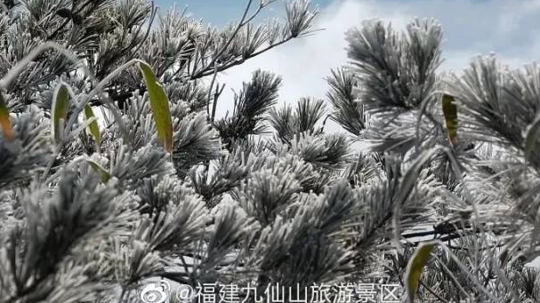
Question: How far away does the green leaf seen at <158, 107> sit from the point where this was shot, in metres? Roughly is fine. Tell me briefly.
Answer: The distance from the camera to the green leaf seen at <158, 107> is 1.14 metres.

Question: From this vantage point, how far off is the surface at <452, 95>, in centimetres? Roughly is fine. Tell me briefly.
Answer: The distance between the lens and the surface at <452, 95> is 99 centimetres.

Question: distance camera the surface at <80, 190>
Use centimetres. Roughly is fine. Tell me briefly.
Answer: The range from the camera to the surface at <80, 190> is 89 centimetres.

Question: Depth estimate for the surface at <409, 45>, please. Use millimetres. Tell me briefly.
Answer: From the viewpoint of this photo, the surface at <409, 45> is 1018 millimetres away.

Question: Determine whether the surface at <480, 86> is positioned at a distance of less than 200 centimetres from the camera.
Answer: Yes

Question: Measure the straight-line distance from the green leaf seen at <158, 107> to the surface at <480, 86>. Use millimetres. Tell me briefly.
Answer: The distance from the green leaf seen at <158, 107> to the surface at <480, 86> is 327 millimetres.

